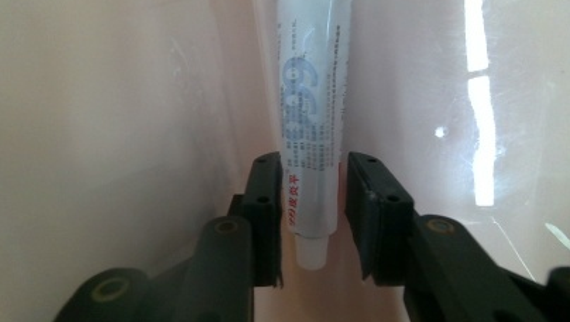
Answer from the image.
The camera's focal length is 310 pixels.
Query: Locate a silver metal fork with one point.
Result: silver metal fork not found
